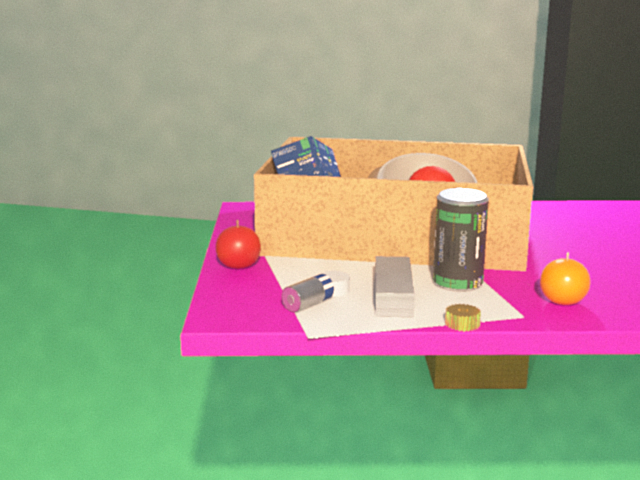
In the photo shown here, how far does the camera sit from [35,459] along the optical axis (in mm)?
2318

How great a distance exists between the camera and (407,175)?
4.424 ft

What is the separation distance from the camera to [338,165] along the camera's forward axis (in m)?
1.474

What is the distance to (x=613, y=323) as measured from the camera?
1047mm

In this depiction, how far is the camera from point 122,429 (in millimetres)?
2463

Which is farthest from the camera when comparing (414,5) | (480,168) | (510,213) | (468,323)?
(414,5)

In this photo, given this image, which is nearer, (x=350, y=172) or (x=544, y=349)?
(x=544, y=349)

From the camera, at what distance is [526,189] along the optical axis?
46.46 inches

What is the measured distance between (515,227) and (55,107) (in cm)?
358.9

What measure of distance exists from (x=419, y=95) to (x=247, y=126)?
82.2 cm

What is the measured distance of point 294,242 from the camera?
125.6 centimetres

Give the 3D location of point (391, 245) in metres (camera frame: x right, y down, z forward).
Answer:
(0.100, 0.008, 1.235)

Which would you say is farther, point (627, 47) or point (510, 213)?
point (627, 47)

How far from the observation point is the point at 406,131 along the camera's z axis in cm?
395.5

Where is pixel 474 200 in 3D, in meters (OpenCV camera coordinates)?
(0.193, -0.049, 1.103)

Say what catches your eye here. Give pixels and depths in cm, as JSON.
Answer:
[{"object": "battery", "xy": [307, 292], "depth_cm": 106.9}, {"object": "block", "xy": [394, 287], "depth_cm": 107.0}]

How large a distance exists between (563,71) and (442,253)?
2001 mm

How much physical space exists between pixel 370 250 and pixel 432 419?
4.576 ft
